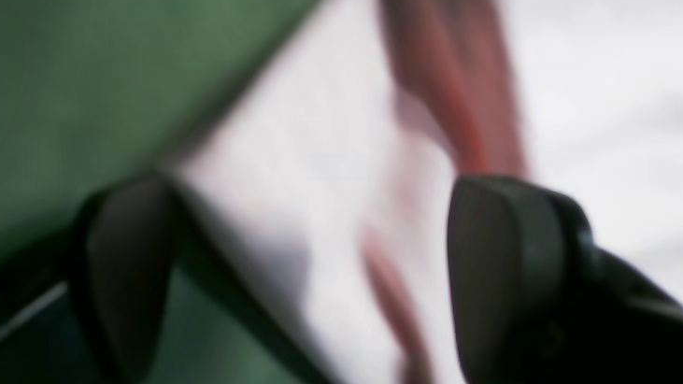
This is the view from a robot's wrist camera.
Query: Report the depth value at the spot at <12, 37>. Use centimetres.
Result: about 11.8 cm
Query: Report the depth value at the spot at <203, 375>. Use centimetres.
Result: about 14.8 cm
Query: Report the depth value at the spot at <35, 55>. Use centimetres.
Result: about 12.1 cm
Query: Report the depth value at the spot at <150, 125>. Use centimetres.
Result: about 13.7 cm
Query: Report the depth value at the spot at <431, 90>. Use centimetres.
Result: about 19.1 cm
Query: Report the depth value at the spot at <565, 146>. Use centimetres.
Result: about 23.9 cm
